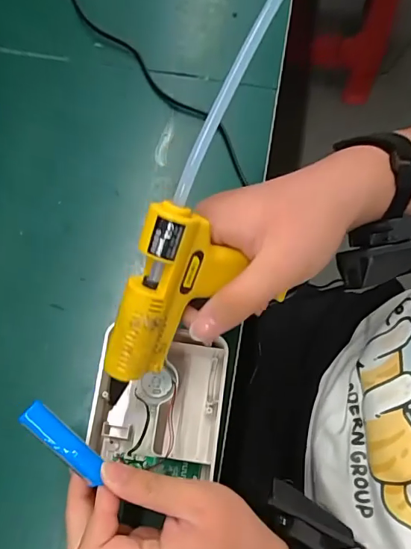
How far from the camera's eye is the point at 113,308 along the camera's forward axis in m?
0.390

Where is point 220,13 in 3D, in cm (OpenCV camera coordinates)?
(0.9, -27.0, 54.6)

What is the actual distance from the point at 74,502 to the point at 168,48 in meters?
0.462

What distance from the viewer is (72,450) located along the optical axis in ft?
0.807

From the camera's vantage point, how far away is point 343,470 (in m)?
0.388

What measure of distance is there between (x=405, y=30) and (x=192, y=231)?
1475 mm

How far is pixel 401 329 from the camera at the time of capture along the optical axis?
1.333 feet

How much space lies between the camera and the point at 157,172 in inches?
17.64

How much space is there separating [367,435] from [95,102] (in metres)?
0.430

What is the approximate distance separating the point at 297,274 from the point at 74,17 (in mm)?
420

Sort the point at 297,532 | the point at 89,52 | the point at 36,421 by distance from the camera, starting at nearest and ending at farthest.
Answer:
the point at 36,421 → the point at 297,532 → the point at 89,52

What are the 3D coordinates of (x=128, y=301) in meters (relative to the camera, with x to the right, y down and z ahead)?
(-0.049, 0.021, 0.260)

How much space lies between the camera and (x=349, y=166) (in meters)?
0.310

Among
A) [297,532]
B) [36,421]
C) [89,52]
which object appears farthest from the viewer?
[89,52]

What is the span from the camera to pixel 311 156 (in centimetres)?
160.8

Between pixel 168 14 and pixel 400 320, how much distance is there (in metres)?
0.408

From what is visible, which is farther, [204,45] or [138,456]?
[204,45]

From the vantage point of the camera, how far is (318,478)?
39.2 centimetres

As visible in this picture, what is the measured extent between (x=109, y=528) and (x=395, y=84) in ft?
5.329

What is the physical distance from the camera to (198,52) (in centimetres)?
52.0

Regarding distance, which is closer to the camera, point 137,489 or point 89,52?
point 137,489

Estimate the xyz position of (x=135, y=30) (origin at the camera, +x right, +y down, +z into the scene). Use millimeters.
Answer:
(-81, -245, 515)
